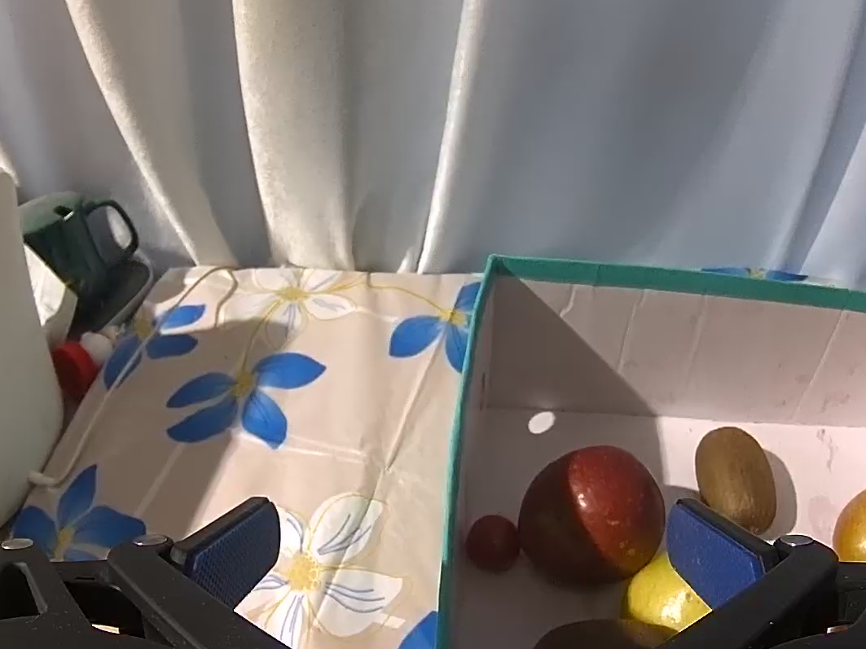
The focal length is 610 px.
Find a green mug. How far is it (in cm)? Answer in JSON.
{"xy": [63, 238], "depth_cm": 39.7}
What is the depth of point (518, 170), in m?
0.42
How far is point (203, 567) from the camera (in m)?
0.10
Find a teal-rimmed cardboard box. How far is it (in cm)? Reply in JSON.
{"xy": [856, 389], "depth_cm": 33.8}
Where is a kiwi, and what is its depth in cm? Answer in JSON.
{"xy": [734, 474], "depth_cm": 29.2}
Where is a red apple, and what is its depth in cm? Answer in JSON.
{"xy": [593, 510], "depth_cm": 24.6}
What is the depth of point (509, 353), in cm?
34.5
